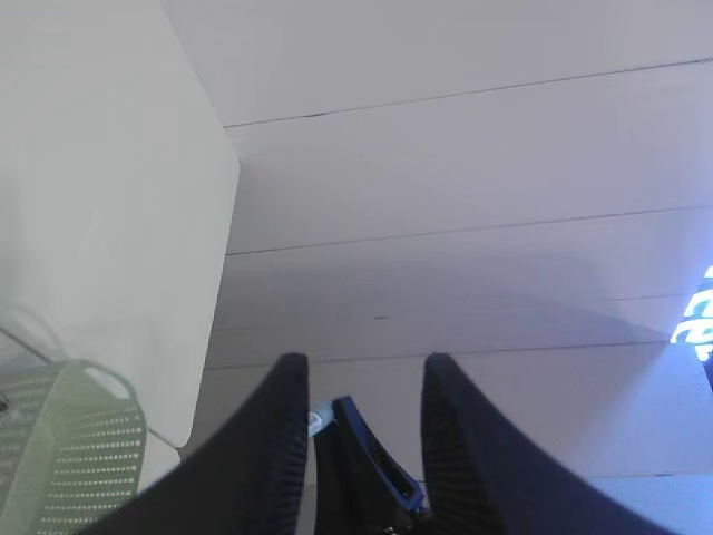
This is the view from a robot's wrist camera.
I need to know: is the spot at pixel (673, 412) nearer the camera than the spot at pixel (171, 341) is? True or false?
False
The spot at pixel (667, 210) — depth?
129.3 cm
What's the distance to the spot at pixel (642, 91) from the camera position?
103.5 cm
If you measured from the camera, would the spot at pixel (572, 73) or the spot at pixel (23, 21) be closer?
The spot at pixel (23, 21)
